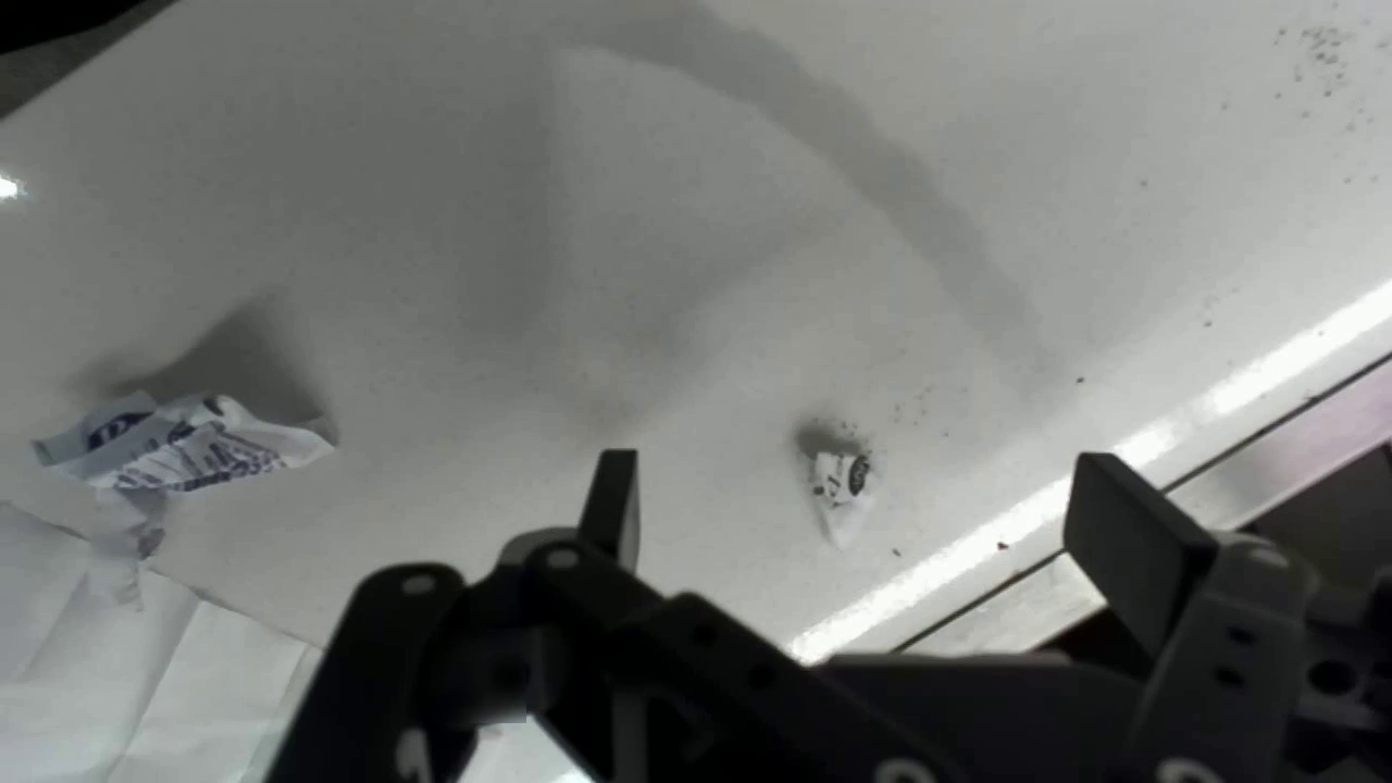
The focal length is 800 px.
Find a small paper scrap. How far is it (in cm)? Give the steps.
Pixel: (843, 476)
Edges: (838, 546), (845, 454)
Size in the image = sqrt((845 - 838)**2 + (546 - 454)**2) = 92 px
Physical size ~ 2.2 cm
Depth = focal length * physical size / size in the image = 800 * 2.2 / 92 = 19.1 cm
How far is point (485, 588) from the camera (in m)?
0.12
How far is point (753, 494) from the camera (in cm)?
18.2
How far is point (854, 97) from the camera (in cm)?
16.9
